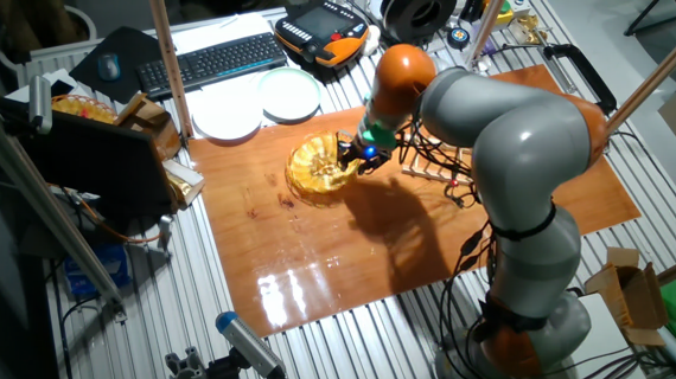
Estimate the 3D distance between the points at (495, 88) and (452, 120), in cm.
8.7
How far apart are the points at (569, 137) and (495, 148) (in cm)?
10.6
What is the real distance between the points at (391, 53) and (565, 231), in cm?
48.8
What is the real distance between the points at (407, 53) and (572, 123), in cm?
40.1
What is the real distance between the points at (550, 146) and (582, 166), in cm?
7.5
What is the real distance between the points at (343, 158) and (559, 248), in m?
0.669
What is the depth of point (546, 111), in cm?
79.5
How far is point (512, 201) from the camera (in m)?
0.797
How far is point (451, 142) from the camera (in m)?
0.967
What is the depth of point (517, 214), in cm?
81.3
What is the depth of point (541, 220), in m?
0.822
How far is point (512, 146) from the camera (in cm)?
76.7
